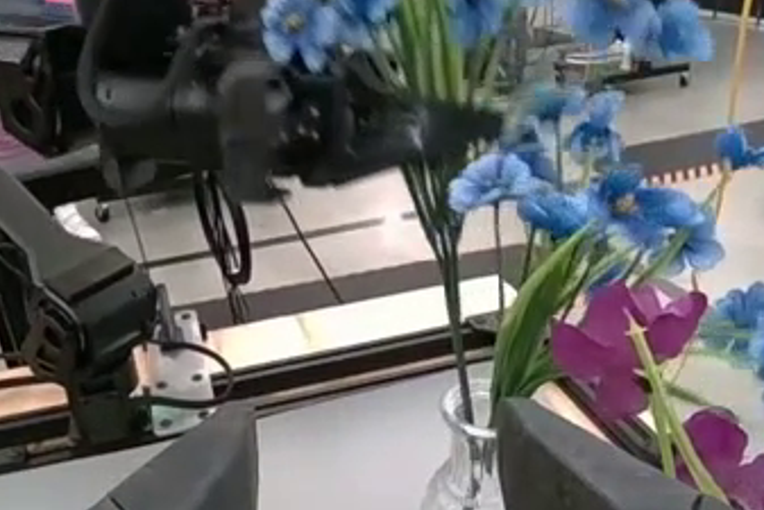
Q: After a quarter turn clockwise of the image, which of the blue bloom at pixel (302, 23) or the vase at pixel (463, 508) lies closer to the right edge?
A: The blue bloom
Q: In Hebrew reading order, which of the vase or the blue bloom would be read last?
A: The blue bloom
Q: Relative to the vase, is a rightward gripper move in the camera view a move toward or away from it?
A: Toward
